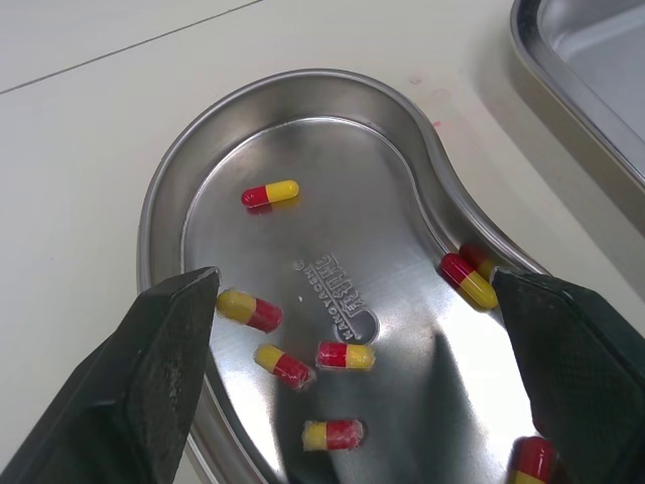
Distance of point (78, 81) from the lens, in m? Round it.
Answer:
0.21 m.
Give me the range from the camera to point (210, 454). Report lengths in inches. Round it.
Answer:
4 in.
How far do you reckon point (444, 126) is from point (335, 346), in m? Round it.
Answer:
0.10 m.
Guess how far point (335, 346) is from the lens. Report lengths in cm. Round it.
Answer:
13 cm.
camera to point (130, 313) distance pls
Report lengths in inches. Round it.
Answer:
3 in.
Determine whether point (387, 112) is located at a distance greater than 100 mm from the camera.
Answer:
Yes.
